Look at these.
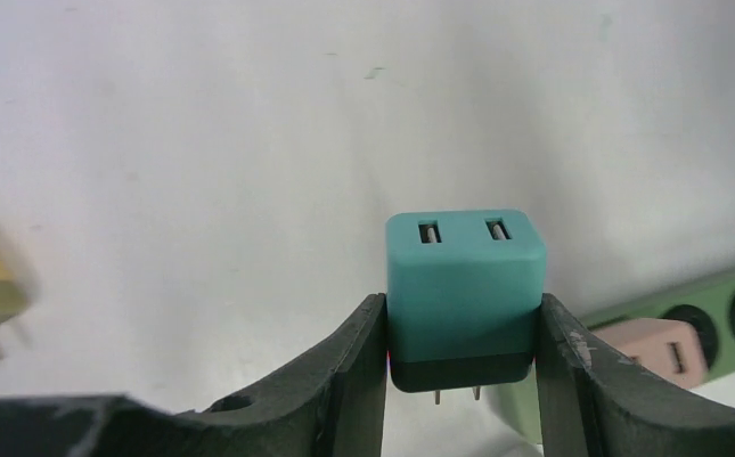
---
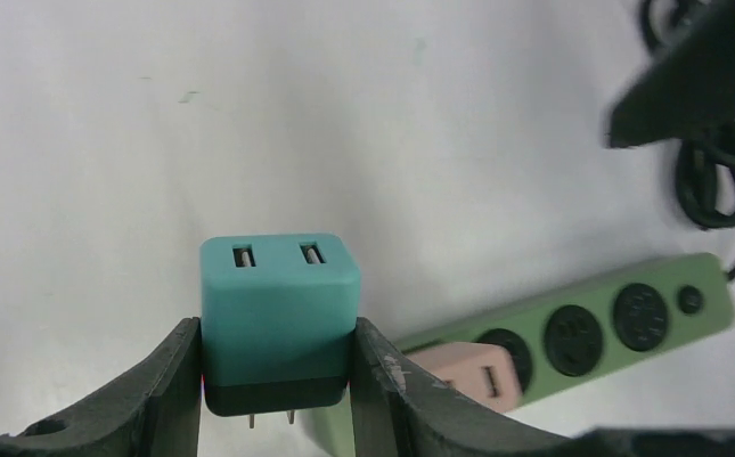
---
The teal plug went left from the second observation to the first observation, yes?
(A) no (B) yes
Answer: (A) no
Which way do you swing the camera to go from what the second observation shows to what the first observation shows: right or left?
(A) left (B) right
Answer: (A) left
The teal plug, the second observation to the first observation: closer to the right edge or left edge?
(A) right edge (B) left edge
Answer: (A) right edge
